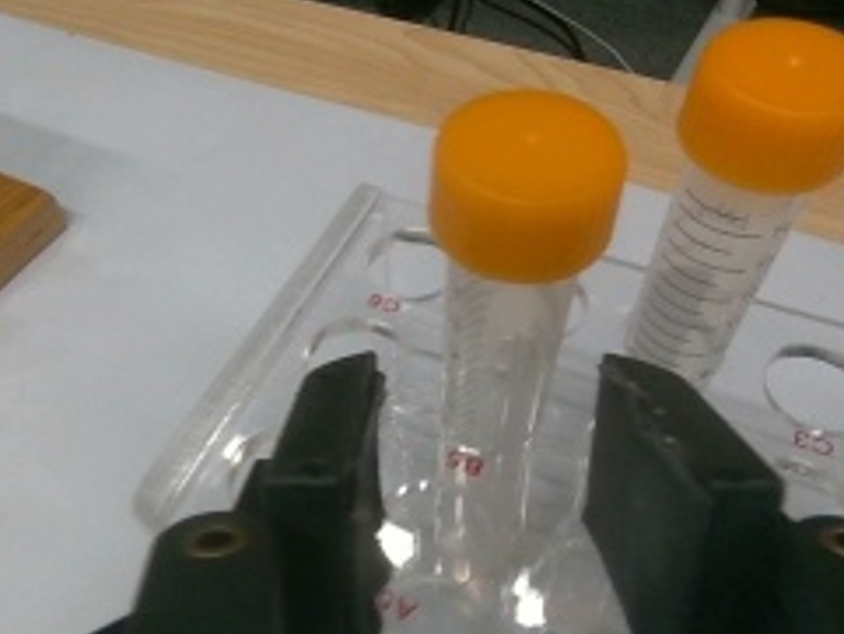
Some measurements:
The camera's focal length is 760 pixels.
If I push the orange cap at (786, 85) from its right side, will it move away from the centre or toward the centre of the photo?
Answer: Toward the centre
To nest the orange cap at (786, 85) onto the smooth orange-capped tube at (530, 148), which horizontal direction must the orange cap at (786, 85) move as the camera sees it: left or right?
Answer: Left
